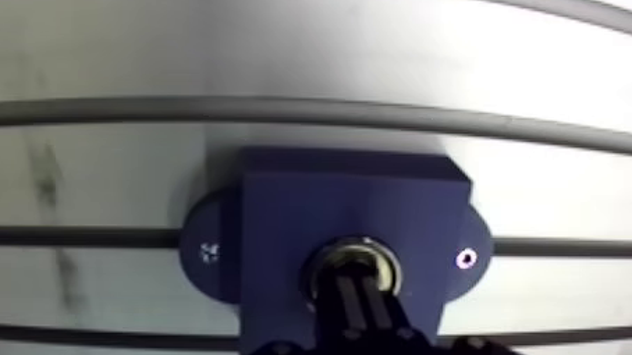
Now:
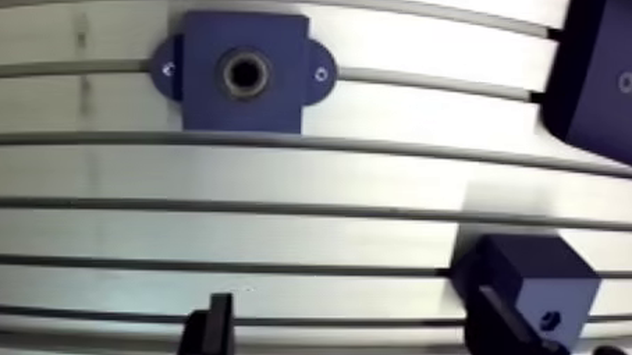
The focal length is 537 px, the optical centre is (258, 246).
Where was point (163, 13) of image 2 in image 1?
[196, 148]
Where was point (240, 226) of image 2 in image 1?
out of view
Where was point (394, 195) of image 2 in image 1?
out of view
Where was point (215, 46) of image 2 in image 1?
[298, 232]
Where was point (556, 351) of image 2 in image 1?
on the gripper
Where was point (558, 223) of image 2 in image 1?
out of view
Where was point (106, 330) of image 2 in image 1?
out of view
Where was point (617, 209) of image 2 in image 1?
out of view
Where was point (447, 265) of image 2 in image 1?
out of view
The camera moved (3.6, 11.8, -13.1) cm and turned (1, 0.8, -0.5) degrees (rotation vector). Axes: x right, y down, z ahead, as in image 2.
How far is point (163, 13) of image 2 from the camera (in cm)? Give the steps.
Match in image 1: (196, 148)
Lens distortion: too large to triangulate
Depth by eye ≈ 31.3 cm
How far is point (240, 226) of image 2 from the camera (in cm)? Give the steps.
Match in image 1: out of view, so can't triangulate
Depth by eye ≈ 38.6 cm
